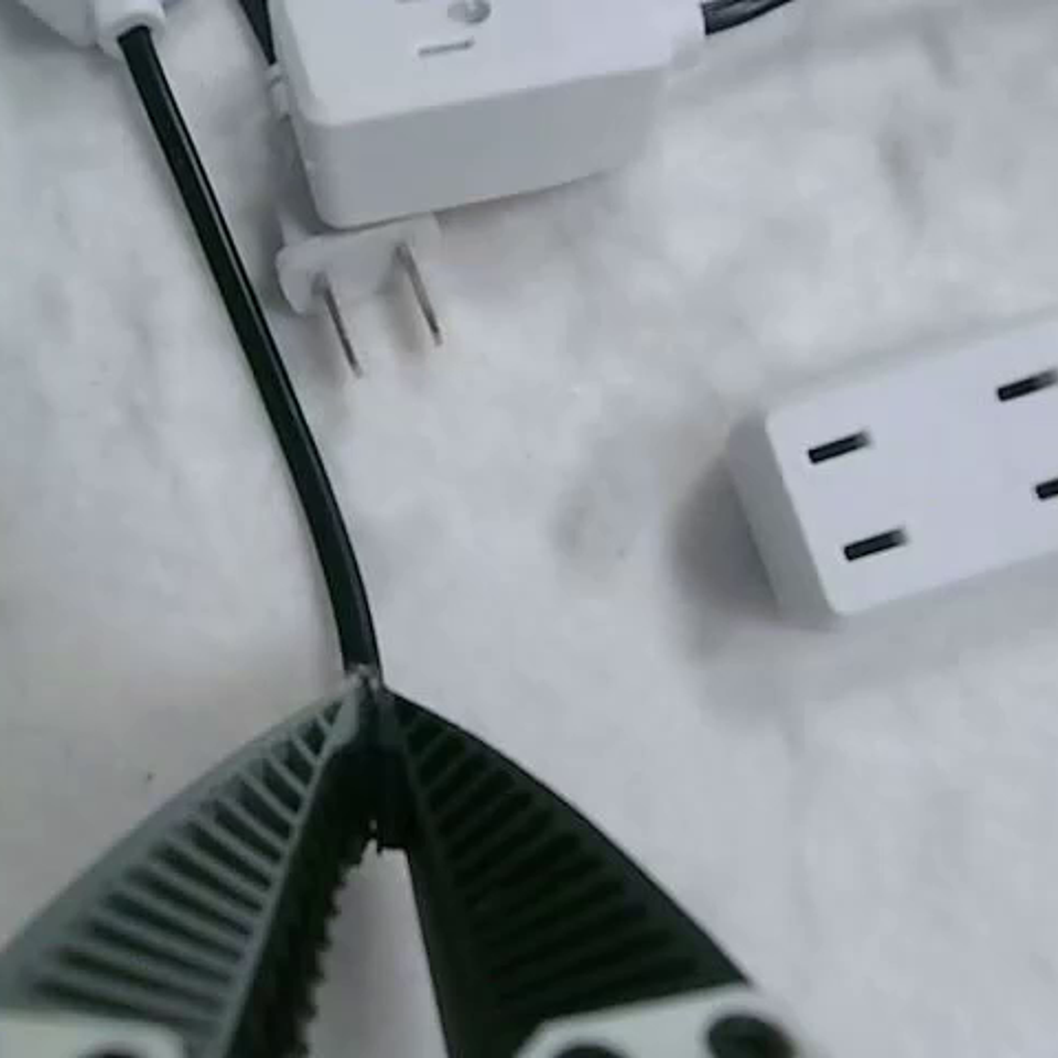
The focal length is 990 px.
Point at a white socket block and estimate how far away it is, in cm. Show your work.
Position in the image: (878, 505)
Endpoints: (923, 356), (989, 571)
Size in the image = √((989 - 923)² + (571 - 356)²) = 225 px
Actual size ≈ 2.8 cm
Distance = focal length · actual size / size in the image = 990 · 2.8 / 225 = 12.3 cm
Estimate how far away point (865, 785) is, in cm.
12.7
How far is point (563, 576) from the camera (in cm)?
13.9
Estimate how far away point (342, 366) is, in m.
0.151
